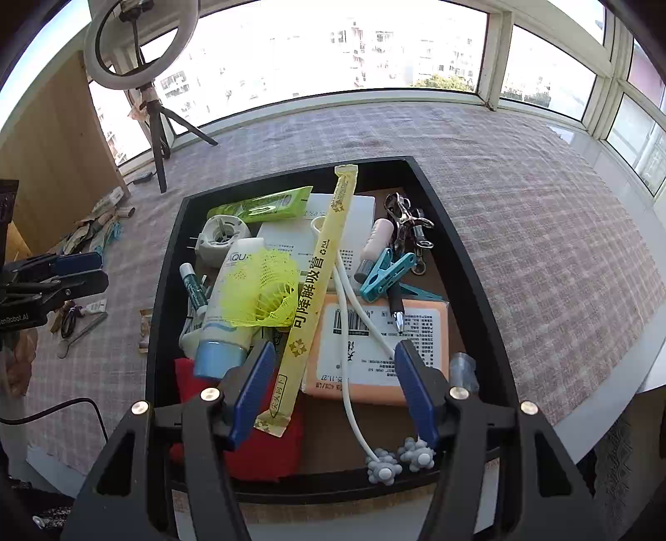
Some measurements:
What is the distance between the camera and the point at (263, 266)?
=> 22.0cm.
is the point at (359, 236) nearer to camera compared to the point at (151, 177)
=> Yes.
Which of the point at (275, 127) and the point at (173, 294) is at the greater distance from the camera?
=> The point at (275, 127).
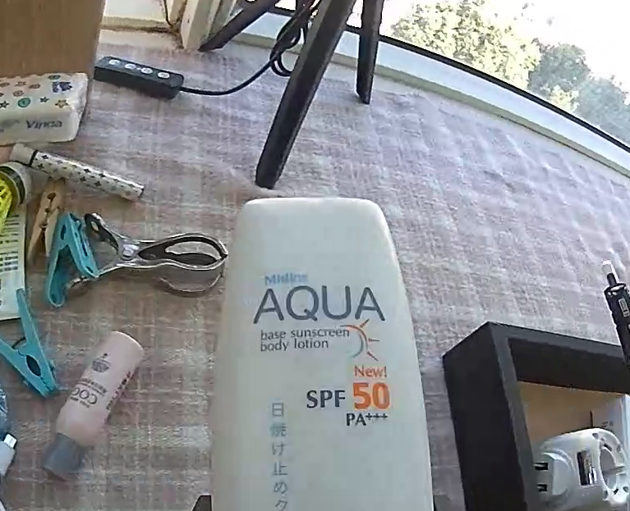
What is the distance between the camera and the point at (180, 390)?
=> 23.2cm.
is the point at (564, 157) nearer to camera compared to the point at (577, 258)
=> No.
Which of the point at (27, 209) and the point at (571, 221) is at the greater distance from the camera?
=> The point at (571, 221).
